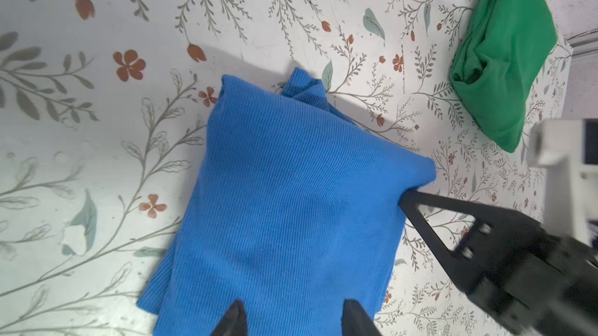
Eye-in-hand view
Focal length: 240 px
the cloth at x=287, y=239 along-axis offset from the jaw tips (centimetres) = 6.7
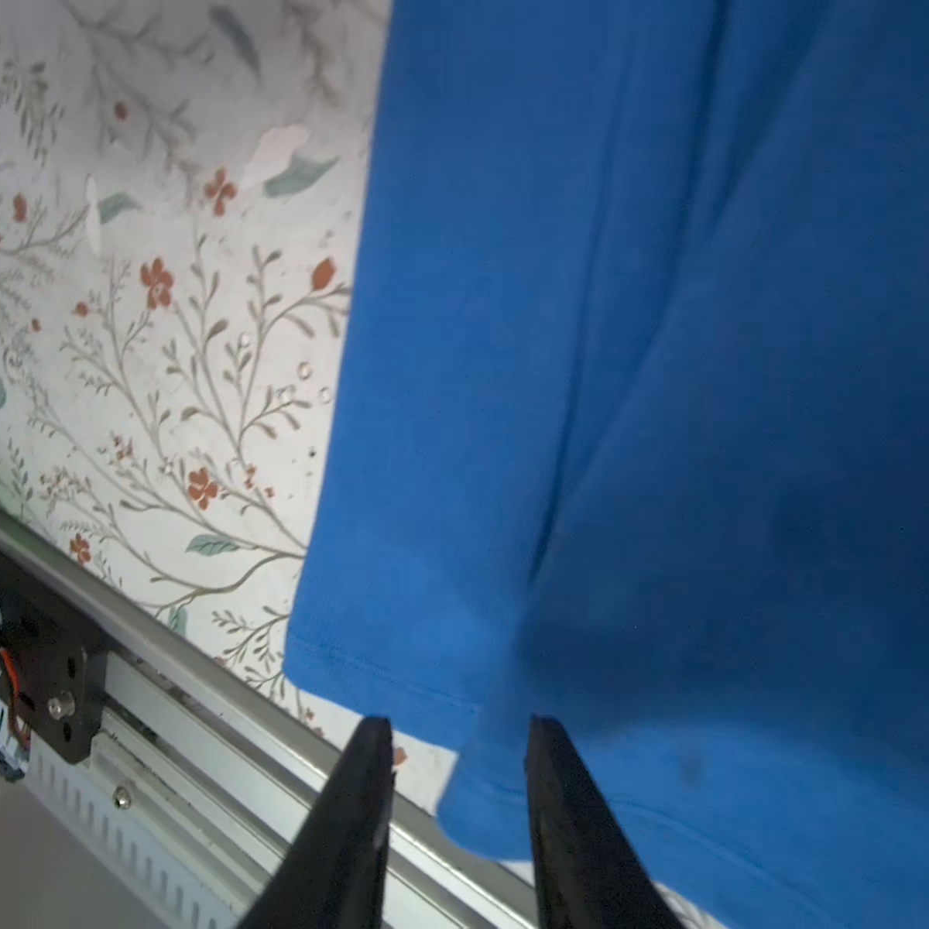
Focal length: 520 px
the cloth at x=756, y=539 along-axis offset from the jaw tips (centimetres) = 3.2
